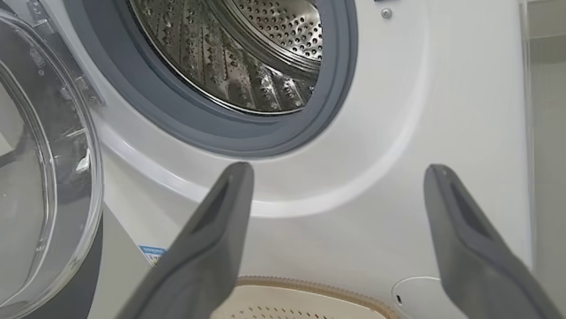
> In this picture, how far from the camera is the surface at (136, 62)?
51.7cm
> closest to cam between the surface at (426, 280) and the surface at (346, 31)?
the surface at (346, 31)
> How far back from the lens is the surface at (254, 270)?
61.2cm
> Depth-wise, which is further back, the surface at (356, 211) or the surface at (324, 254)?
the surface at (324, 254)
> How much distance lies between the surface at (260, 219) and the surface at (254, 270), point to point?
11.4cm
